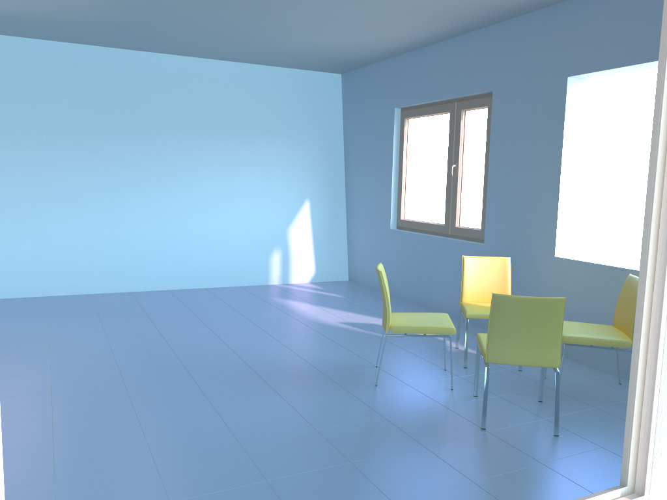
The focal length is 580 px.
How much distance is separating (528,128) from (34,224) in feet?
15.1

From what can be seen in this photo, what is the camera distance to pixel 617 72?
382cm

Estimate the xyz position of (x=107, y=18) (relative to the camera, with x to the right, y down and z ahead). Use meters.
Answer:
(-1.87, -1.91, 4.77)

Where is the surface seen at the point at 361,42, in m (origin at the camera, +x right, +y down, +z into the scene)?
(0.26, -1.94, 5.39)

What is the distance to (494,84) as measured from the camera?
15.3 ft

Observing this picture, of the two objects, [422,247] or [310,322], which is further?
[422,247]

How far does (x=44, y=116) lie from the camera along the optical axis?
560cm

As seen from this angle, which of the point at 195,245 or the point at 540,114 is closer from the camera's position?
the point at 540,114

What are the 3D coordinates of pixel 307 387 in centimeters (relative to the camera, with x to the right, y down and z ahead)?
(-15, 82, 343)

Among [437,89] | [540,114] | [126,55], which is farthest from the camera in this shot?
[126,55]

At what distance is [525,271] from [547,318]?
1715mm

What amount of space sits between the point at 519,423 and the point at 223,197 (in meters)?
4.29

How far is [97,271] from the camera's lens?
233 inches

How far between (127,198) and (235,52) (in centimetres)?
188

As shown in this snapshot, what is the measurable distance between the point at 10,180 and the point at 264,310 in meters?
2.73

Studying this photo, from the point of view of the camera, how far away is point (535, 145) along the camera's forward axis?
4310 mm

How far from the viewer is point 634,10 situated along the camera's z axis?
11.7 feet

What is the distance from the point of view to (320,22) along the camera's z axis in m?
4.73

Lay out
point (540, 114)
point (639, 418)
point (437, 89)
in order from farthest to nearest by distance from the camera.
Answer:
point (437, 89), point (540, 114), point (639, 418)

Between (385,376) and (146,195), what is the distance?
3558 mm

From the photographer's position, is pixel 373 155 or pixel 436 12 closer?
pixel 436 12

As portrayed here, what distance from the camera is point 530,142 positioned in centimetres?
435

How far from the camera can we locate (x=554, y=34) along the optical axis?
4.12 m
